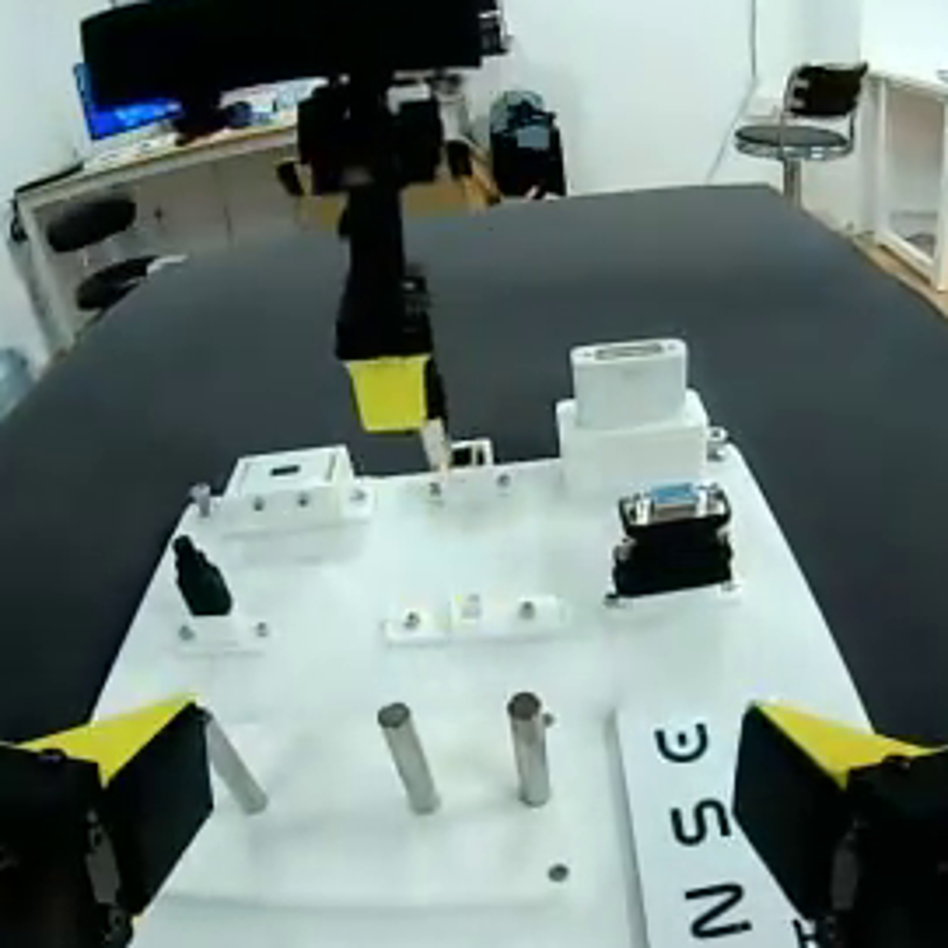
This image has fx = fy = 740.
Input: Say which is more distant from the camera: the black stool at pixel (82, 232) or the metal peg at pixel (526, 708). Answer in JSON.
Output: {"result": "black stool"}
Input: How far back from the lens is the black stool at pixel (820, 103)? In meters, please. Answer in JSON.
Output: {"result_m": 1.813}
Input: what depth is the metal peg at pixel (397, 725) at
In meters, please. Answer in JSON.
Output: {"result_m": 0.165}
